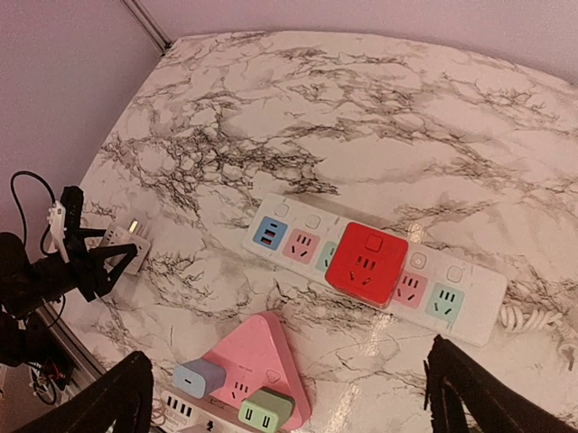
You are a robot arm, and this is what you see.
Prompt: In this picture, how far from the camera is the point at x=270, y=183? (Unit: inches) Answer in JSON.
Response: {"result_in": 16.9}

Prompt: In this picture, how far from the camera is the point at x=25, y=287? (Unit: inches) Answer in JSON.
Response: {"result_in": 11.0}

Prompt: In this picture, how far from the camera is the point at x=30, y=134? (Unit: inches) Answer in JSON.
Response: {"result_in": 20.4}

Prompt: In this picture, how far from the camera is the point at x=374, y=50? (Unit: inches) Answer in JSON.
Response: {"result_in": 18.4}

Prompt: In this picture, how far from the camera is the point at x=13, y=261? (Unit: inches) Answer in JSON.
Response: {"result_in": 9.9}

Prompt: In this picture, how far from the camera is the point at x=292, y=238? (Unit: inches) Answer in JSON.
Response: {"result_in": 14.0}

